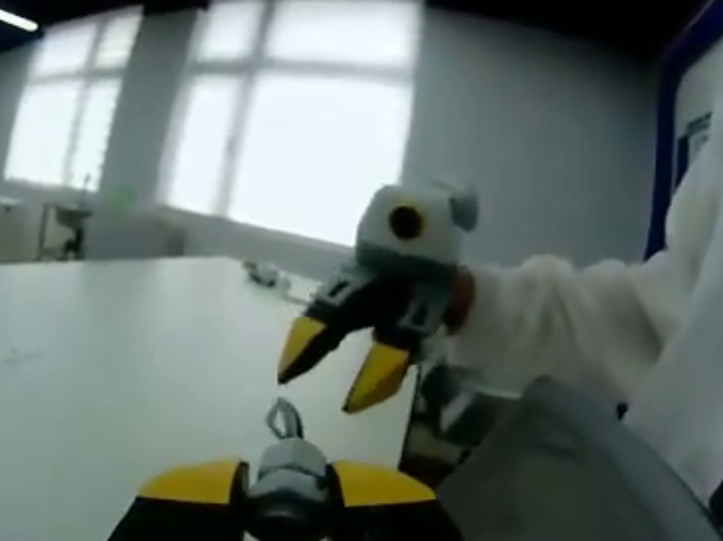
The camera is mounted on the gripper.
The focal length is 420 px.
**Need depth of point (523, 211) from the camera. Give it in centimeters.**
About 227.5 cm.

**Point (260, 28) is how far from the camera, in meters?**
About 2.466 m.

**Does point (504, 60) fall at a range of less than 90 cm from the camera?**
No.

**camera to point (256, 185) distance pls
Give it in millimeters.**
About 2567 mm.

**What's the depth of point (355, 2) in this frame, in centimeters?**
About 235.3 cm.

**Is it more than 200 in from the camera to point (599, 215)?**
No.

